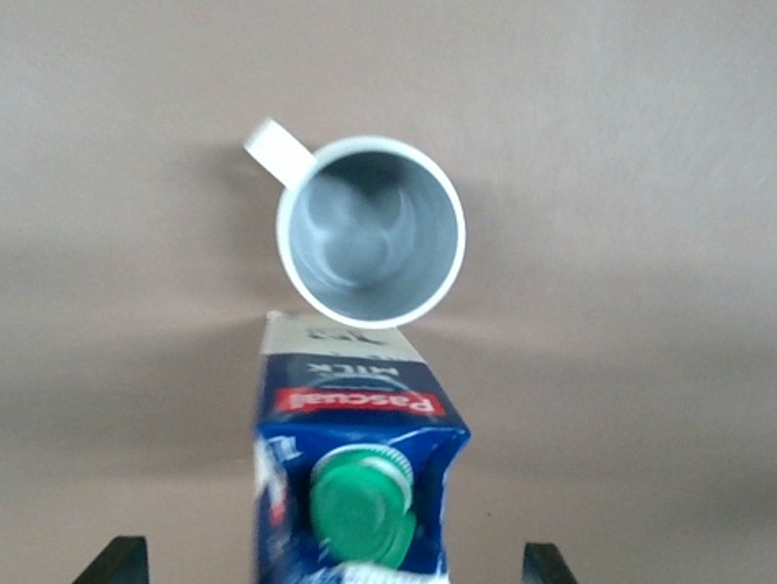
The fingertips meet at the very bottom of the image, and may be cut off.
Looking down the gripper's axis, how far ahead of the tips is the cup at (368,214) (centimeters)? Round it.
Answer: ~21 centimeters
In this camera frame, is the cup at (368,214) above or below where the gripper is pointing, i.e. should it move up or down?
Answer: up
